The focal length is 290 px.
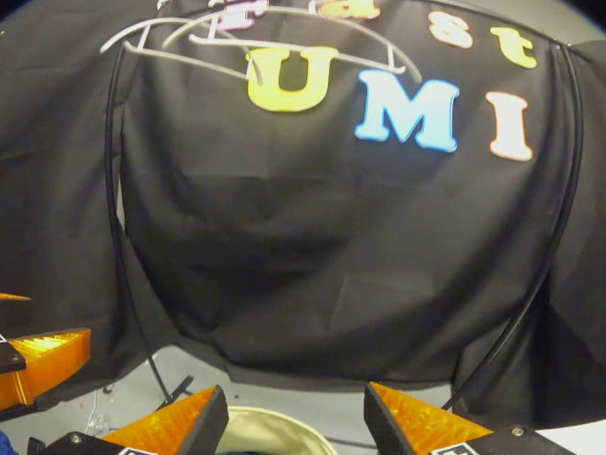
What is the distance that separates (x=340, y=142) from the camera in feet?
2.882

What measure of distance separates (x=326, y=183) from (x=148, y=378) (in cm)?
108.0

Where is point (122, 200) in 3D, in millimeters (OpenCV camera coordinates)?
(-673, -139, 913)

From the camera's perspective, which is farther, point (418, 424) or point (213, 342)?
point (213, 342)

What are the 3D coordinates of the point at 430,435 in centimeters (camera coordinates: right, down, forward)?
(4.5, 7.7, 6.4)

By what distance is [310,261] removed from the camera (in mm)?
925

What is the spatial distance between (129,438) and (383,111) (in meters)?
0.998

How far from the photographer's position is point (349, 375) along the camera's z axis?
3.165ft

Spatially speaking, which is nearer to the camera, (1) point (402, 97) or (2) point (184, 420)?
(2) point (184, 420)

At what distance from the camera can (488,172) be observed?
804 mm

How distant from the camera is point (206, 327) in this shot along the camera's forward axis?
0.988 metres

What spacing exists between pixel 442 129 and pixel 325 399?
115.3 centimetres

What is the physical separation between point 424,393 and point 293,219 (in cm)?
98.9

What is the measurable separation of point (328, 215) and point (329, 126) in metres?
0.334

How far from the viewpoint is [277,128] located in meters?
0.882

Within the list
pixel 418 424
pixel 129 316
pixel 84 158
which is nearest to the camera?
pixel 418 424

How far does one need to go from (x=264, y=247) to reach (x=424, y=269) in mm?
545

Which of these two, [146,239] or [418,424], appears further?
[146,239]

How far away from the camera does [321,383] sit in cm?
93.3

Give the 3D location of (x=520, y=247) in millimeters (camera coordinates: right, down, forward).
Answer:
(808, 48, 826)

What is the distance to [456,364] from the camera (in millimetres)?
966

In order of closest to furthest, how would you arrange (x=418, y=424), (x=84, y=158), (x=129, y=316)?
(x=418, y=424) < (x=84, y=158) < (x=129, y=316)

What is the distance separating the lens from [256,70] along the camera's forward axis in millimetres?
848
